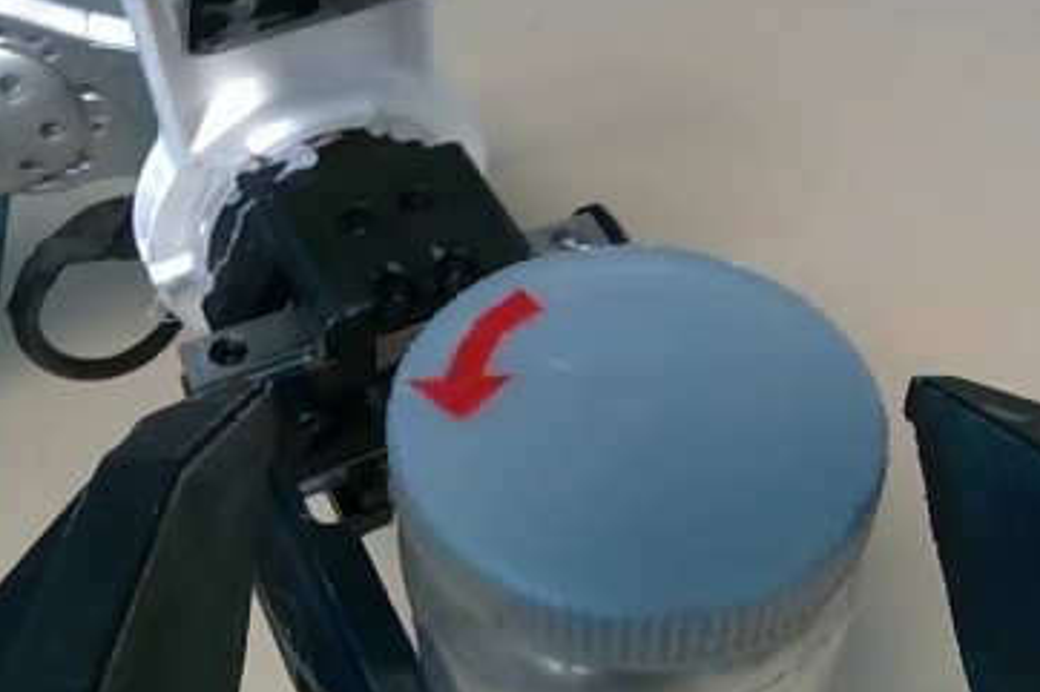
The physical width of the ribbed grey cap seen at (656, 498) comes out to 5.1 centimetres.
